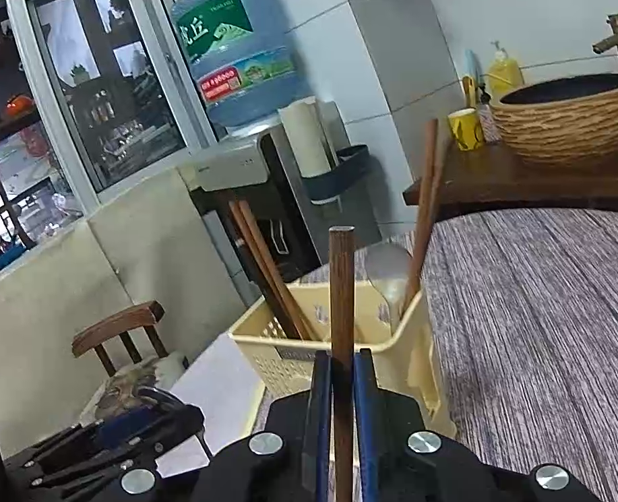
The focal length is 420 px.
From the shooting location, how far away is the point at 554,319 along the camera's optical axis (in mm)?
386

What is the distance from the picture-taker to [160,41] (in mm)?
1071

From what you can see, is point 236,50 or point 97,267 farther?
point 97,267

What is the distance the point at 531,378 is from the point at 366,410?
322 mm

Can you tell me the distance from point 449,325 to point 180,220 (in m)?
0.87

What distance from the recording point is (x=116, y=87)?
104.6cm

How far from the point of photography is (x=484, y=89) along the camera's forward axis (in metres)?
1.03

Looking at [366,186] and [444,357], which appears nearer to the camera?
[444,357]

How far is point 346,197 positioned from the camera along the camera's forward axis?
1070mm

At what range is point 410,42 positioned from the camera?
3.271 ft

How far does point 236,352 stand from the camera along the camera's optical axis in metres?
0.59

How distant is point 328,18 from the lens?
0.91 m

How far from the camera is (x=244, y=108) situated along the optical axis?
3.190 feet

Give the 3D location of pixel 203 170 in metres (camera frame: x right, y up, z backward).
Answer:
(-0.287, 0.216, -1.082)

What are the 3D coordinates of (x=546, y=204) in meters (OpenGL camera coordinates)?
(0.471, 0.095, -0.724)

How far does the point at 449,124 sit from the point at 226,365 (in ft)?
3.00

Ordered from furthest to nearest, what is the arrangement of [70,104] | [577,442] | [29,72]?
[70,104] → [29,72] → [577,442]

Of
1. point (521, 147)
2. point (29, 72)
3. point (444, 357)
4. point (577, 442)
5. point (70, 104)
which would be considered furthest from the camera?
point (70, 104)

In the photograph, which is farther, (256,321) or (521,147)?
(521,147)

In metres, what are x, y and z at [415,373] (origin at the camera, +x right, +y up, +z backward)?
(0.070, -0.082, -0.261)

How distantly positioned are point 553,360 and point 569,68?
953 mm

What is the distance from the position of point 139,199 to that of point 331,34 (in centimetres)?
65.7

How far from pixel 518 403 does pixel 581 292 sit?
0.576ft
